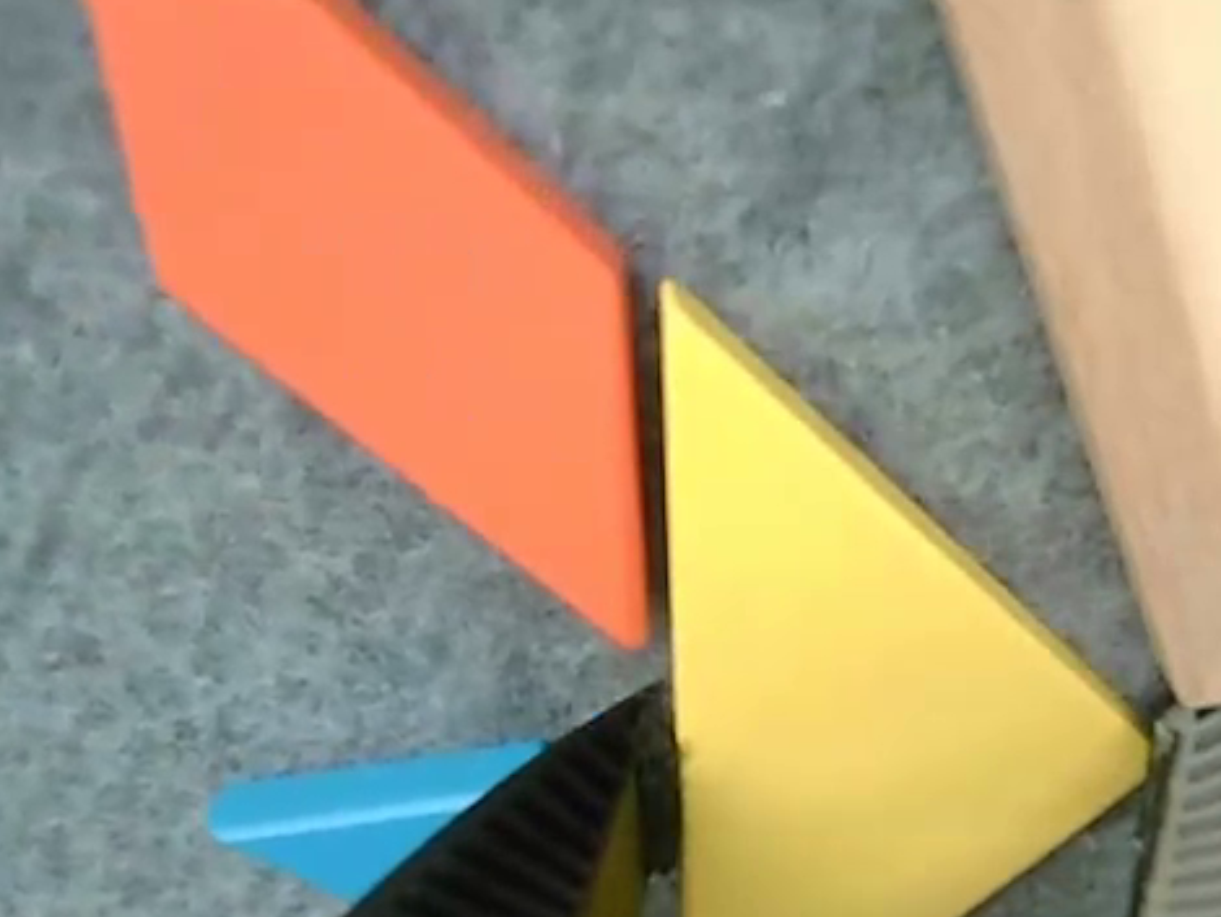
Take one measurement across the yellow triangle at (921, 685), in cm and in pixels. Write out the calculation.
Physical size: about 4.1 cm
Opposite edges: (673, 695), (1101, 679)
Size in the image = sqrt((1101 - 673)^2 + (695 - 679)^2) = 428 px
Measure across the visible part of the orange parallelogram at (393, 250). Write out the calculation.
Physical size: about 2.5 cm
Opposite edges: (278, 377), (499, 136)
Size in the image = sqrt((499 - 278)^2 + (377 - 136)^2) = 327 px
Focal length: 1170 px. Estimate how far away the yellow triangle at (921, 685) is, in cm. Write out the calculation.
Depth = focal length * physical size / size in the image = 1170 * 4.1 / 428 = 11.2 cm
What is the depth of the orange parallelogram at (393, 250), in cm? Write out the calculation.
Depth = focal length * physical size / size in the image = 1170 * 2.5 / 327 = 8.9 cm
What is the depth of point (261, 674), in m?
0.117
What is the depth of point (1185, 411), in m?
0.095
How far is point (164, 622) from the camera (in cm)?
11.4
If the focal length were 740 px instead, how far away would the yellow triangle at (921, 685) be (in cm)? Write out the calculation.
Depth = focal length * physical size / size in the image = 740 * 4.1 / 428 = 7.1 cm
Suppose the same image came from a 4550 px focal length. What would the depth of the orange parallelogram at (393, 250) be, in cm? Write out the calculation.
Depth = focal length * physical size / size in the image = 4550 * 2.5 / 327 = 34.8 cm
